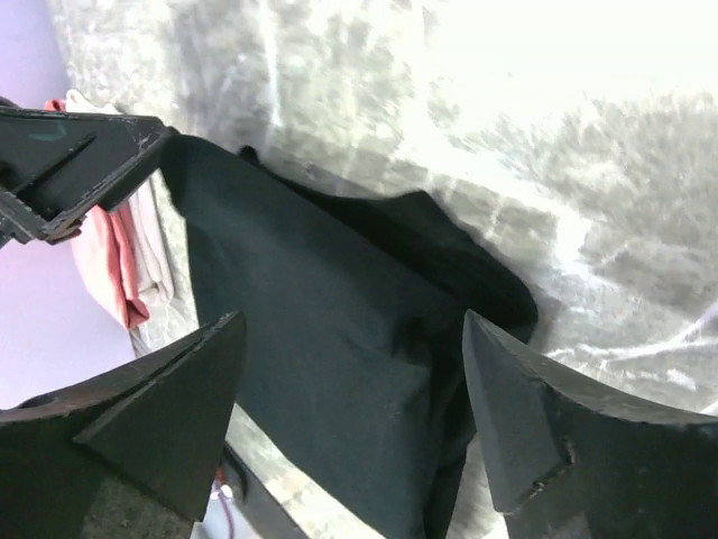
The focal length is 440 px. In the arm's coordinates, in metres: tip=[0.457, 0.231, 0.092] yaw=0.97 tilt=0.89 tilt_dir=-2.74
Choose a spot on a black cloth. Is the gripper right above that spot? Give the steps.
Black cloth: at (355, 291)
Spot straight below the gripper: (467, 264)
Error right in the image ~ -0.029 m
Error up in the image ~ -0.009 m
Image right, in the arm's axes = (cos(yaw), sin(yaw)) = (cos(0.97), sin(0.97)) = (0.565, 0.825)
Image up, in the arm's axes = (-sin(yaw), cos(yaw)) = (-0.825, 0.565)
Move = error right * image right + error up * image up = -0.029 * (0.565, 0.825) + (-0.009) * (-0.825, 0.565) = (-0.009, -0.029) m
Target = tip + move = (0.457, 0.231) + (-0.009, -0.029) = (0.448, 0.202) m
Length of the move = sqrt((-0.009)**2 + (-0.029)**2) = 0.030 m
Lined up (within 0.02 m)? 0.030 >= 0.02, so no
